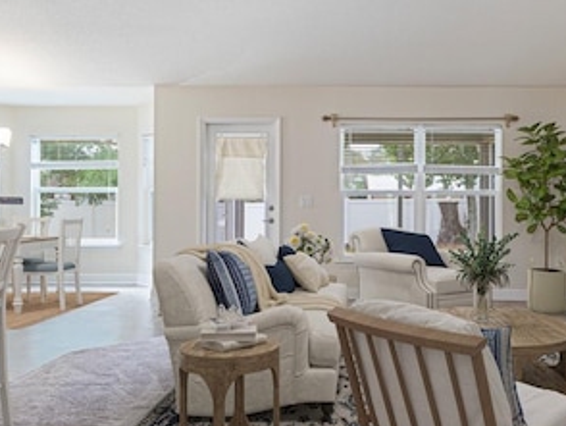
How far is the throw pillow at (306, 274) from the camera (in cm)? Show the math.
Edges: (296, 252), (319, 290)
Real size ≈ 33.0 cm
Apparent size = sqrt((319 - 296)^2 + (290 - 252)^2) = 44 px
Focal length ≈ 570 px
Distance from the camera = focal length * real size / apparent size = 570 * 33.0 / 44 = 427.5 cm
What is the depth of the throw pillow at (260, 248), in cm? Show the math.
Edges: (243, 238), (273, 264)
Real size ≈ 28.6 cm
Apparent size = sqrt((273 - 243)^2 + (264 - 238)^2) = 40 px
Distance from the camera = focal length * real size / apparent size = 570 * 28.6 / 40 = 407.6 cm
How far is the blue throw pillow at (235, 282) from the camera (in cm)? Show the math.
Edges: (219, 250), (244, 315)
Real size ≈ 39.0 cm
Apparent size = sqrt((244 - 219)^2 + (315 - 250)^2) = 70 px
Distance from the camera = focal length * real size / apparent size = 570 * 39.0 / 70 = 317.6 cm
